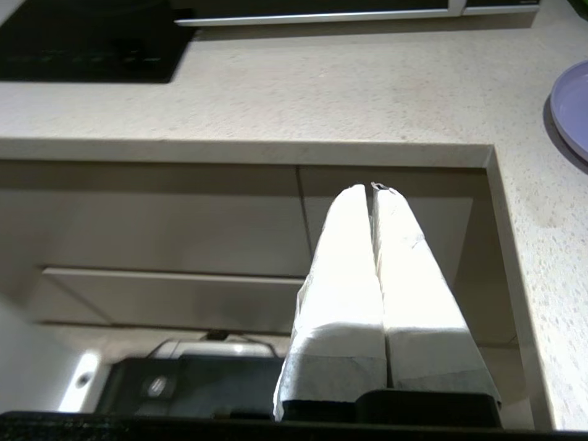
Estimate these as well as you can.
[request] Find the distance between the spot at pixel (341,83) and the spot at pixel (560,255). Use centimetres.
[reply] 30.6 cm
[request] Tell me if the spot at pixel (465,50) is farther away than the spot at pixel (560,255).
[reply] yes
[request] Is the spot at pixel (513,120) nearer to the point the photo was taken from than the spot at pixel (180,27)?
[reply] yes
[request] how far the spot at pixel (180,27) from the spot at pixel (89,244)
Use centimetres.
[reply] 39.3 cm
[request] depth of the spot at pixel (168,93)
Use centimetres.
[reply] 51.9 cm
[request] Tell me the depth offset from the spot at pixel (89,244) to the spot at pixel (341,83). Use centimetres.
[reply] -24.0 cm
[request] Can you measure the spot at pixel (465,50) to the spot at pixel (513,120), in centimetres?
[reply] 12.5 cm
